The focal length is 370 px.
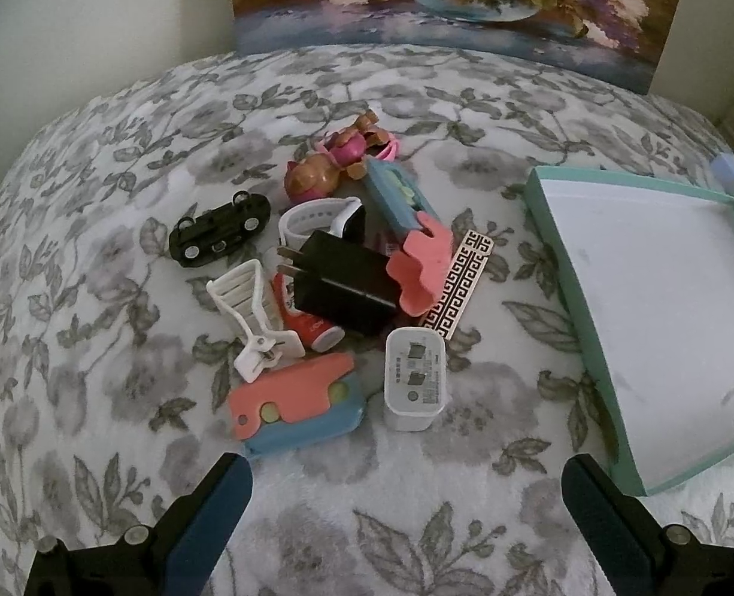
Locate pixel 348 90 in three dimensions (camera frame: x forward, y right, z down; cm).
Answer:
(34.3, -2.5, -21.9)

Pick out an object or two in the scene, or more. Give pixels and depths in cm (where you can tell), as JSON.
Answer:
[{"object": "black charger", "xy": [342, 286], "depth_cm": 17.9}, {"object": "pink-and-blue case", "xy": [291, 403], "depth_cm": 17.7}, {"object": "watch", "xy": [322, 221]}, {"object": "black toy car", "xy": [220, 228], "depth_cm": 23.2}, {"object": "floral blanket", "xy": [406, 569], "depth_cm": 15.0}, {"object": "white charger", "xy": [414, 386], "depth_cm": 15.8}]

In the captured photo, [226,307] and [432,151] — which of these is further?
[432,151]

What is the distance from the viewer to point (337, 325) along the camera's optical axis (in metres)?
0.198

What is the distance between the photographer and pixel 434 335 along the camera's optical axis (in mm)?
169

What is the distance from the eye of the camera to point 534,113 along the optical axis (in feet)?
1.058

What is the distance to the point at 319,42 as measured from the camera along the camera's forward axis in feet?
1.353

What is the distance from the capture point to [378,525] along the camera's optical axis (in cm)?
16.3

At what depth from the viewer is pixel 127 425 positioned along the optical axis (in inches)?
7.61

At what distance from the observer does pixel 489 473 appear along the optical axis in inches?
6.79

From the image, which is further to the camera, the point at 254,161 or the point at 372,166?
the point at 254,161

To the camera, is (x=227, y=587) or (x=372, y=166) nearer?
(x=227, y=587)

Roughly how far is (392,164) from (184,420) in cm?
22.1

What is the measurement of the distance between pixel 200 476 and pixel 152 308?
0.123m

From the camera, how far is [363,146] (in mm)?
240

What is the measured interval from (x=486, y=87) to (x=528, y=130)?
0.285 ft

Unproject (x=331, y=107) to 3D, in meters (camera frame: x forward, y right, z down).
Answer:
(0.326, -0.038, -0.188)

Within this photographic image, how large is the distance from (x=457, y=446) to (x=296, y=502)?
92 millimetres
